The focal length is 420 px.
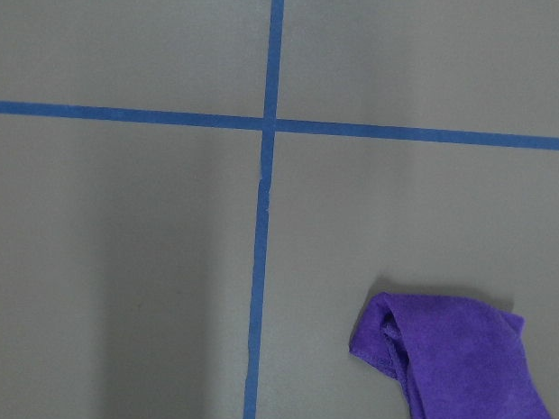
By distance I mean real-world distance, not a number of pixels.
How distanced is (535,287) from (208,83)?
1.025 feet

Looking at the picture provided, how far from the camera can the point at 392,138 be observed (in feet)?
1.098

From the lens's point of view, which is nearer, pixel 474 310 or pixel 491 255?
pixel 474 310

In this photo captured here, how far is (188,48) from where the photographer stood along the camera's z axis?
330 mm

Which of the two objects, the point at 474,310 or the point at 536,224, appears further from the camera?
the point at 536,224

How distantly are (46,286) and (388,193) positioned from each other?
0.931 ft

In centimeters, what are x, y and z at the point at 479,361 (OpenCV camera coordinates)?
(15.0, 11.4, 31.4)

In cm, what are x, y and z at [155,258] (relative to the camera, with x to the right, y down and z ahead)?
(-9.9, 3.9, 33.4)

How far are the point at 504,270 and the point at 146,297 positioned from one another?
291 mm

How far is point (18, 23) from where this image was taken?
0.328 meters

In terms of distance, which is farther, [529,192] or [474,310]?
[529,192]

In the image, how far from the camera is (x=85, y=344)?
13.16 inches

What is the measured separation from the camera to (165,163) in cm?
33.2

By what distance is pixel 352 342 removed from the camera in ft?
1.084

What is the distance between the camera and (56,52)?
12.94 inches

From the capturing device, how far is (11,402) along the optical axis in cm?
33.4

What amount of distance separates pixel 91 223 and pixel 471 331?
12.01 inches

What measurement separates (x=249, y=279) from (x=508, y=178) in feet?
0.737

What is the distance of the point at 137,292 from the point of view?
334 mm

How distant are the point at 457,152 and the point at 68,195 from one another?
12.36 inches

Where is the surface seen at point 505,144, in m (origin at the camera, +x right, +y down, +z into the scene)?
(0.182, -0.052, 0.336)
